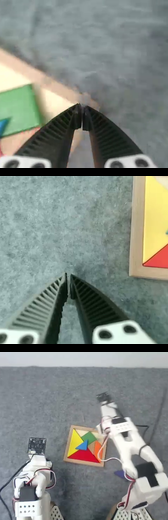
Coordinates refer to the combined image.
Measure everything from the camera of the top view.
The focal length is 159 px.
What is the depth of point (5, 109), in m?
0.14
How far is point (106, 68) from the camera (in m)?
0.14
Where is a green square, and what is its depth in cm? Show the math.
Position in the image: (15, 108)
Endpoints: (10, 90), (22, 131)
Size in the image = sqrt((22 - 10)^2 + (131 - 90)^2) = 43 px
Actual size ≈ 3.6 cm
Depth = focal length * actual size / size in the image = 159 * 3.6 / 43 = 13.3 cm
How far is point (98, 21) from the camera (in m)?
0.14
